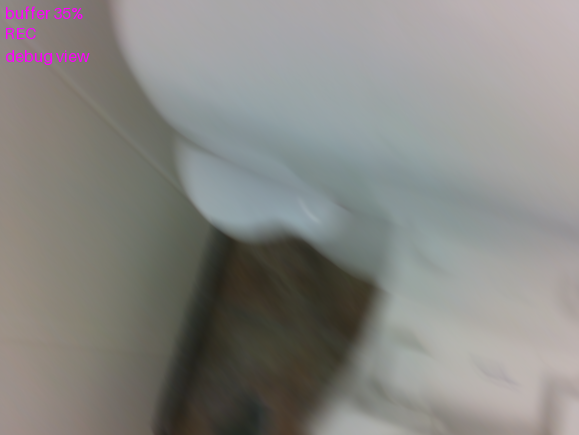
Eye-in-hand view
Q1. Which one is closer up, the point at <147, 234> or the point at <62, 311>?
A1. The point at <62, 311>.

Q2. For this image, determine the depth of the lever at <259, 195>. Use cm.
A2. 23.1 cm.

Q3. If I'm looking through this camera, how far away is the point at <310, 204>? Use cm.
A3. 22.8 cm.

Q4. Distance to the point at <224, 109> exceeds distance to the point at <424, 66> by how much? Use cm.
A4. 2.6 cm.

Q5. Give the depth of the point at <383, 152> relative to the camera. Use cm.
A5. 17.2 cm.

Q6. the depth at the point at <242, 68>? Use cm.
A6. 17.4 cm.

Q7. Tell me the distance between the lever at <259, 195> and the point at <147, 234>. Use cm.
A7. 37.1 cm.

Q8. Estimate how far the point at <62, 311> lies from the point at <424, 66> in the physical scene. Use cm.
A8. 39.4 cm.

